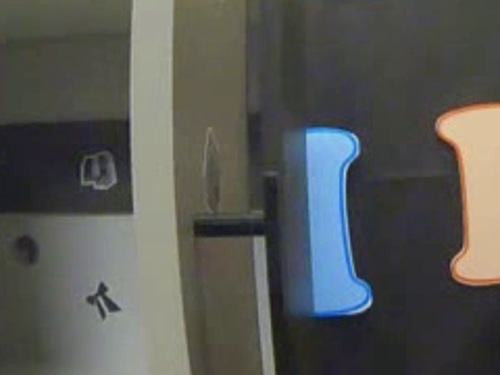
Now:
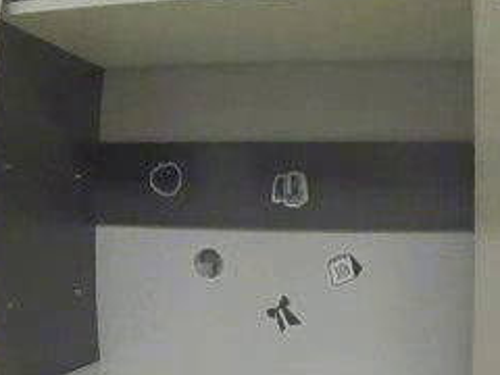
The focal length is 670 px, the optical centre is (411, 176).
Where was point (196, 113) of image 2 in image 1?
[6, 96]
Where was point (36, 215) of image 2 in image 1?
out of view
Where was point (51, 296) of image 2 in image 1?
out of view
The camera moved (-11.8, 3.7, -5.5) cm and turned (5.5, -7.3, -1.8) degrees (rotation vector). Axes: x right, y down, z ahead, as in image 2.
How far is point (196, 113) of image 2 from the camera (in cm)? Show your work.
Same point in image 1: (6, 96)
Lens distortion: too large to triangulate
Estimated depth ≈ 81.4 cm
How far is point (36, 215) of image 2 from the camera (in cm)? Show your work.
Same point in image 1: out of view, so can't triangulate
Estimated depth ≈ 65.2 cm
